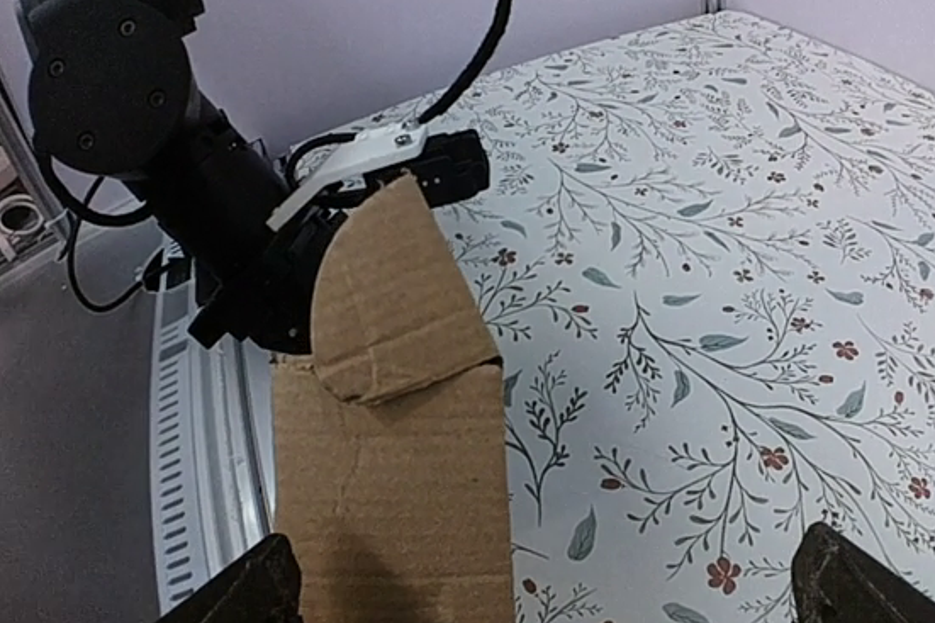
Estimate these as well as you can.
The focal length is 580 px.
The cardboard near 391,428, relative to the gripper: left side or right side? Left
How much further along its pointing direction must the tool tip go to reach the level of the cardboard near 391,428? 2.9 cm
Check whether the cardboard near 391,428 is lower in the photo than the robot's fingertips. No
